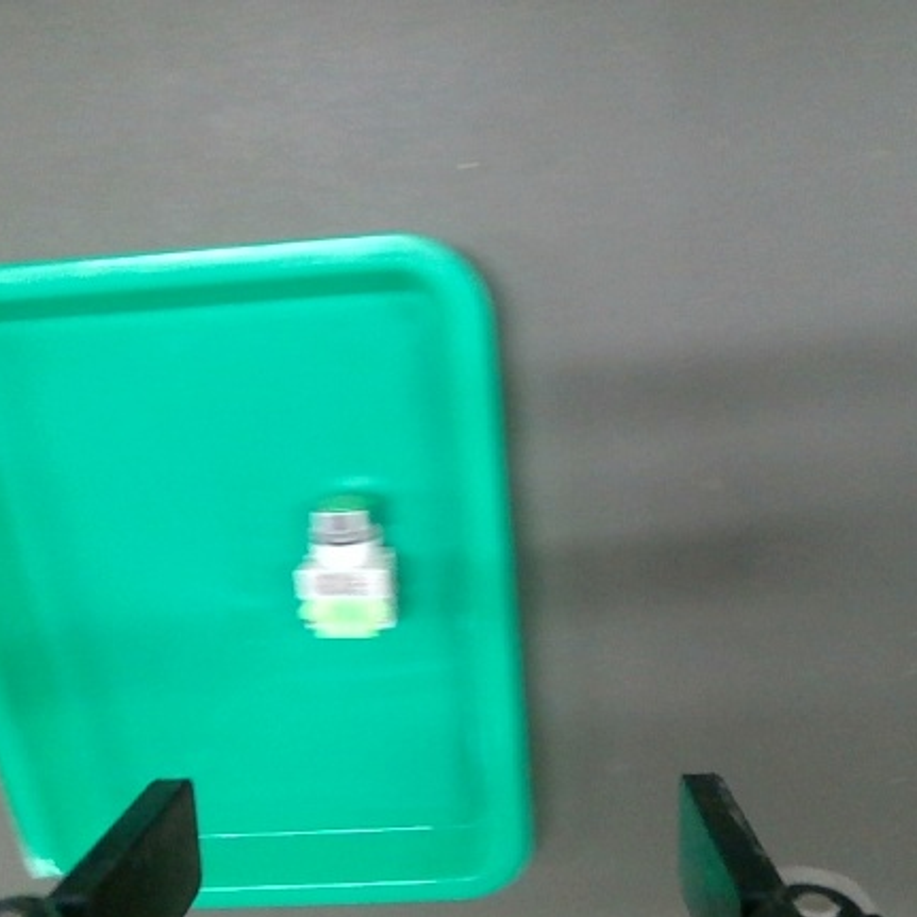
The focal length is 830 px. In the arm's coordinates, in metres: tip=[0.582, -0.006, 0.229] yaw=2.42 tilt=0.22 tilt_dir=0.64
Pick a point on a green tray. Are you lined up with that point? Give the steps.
Green tray: pixel (120, 430)
Spot straight below the gripper: (490, 522)
Error right in the image ≈ -0.173 m
Error up in the image ≈ 0.037 m
Image right, in the arm's axes = (cos(yaw), sin(yaw)) = (cos(2.42), sin(2.42)) = (-0.751, 0.661)
Image up, in the arm's axes = (-sin(yaw), cos(yaw)) = (-0.661, -0.751)
Move = error right × image right + error up × image up = -0.173 × (-0.751, 0.661) + 0.037 × (-0.661, -0.751) = (0.105, -0.142) m
Goal = tip + move = (0.582, -0.006) + (0.105, -0.142) = (0.687, -0.148) m
Distance to move = √(0.105² + (-0.142)²) = 0.177 m
Lined up (within 0.02 m)? 0.177 ≥ 0.02, so no
